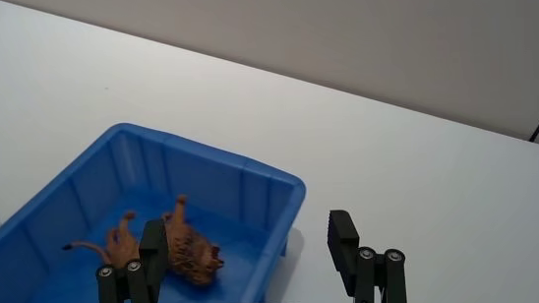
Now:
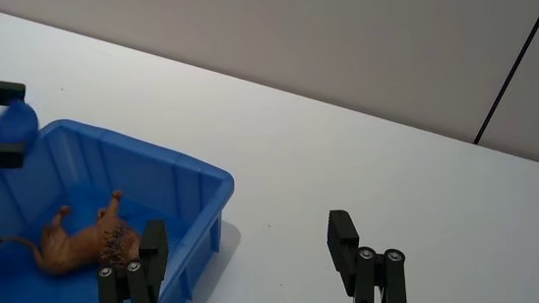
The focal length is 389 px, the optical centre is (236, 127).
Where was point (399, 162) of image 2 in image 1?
[458, 163]
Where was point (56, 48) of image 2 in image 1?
[96, 46]
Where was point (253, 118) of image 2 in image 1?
[302, 117]
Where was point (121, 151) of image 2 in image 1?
[186, 156]
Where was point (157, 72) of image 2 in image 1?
[200, 70]
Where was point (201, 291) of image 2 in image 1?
[272, 298]
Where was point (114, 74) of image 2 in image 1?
[157, 72]
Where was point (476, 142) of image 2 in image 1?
[532, 139]
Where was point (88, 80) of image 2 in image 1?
[131, 78]
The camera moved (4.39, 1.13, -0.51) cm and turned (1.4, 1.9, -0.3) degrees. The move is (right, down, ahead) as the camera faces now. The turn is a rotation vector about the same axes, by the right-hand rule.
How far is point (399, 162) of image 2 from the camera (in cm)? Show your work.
Same point in image 1: (458, 163)
Lens distortion: small
With the camera's turn undone = (458, 163) rotated by (-1.4, -1.9, 0.3) degrees = (442, 173)
Shift in x = 442 − 399 = 43 px
Pixels from centre = 442 − 236 = 206 px
Depth = (focal length × move right − pixels from centre × move ahead) ÷ shift = (389 × 4.39 − 206 × (-0.51)) ÷ 43 = (1707.71 − (-105.06)) ÷ 43 = 1812.77 ÷ 43 = 42.2 cm
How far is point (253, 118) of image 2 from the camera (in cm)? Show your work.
Same point in image 1: (302, 117)
Lens distortion: small
With the camera's turn undone = (302, 117) rotated by (-1.4, -1.9, 0.3) degrees = (289, 127)
Shift in x = 289 − 253 = 36 px
Pixels from centre = 289 − 236 = 53 px
Depth = (focal length × move right − pixels from centre × move ahead) ÷ shift = (389 × 4.39 − 53 × (-0.51)) ÷ 36 = (1707.71 − (-27.03)) ÷ 36 = 1734.74 ÷ 36 = 48.2 cm
